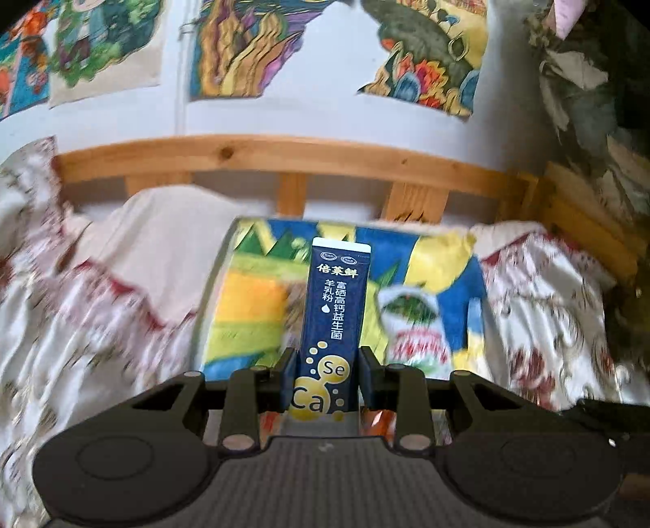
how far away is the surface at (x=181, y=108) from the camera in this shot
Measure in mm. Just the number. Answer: 401
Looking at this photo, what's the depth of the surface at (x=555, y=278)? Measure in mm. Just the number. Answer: 365
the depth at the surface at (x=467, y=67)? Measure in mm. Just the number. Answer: 422
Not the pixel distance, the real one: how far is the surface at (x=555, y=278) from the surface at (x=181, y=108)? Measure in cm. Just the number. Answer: 66.1
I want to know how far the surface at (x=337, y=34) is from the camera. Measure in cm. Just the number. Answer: 37.4
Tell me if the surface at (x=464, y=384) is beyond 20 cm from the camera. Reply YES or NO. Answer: NO
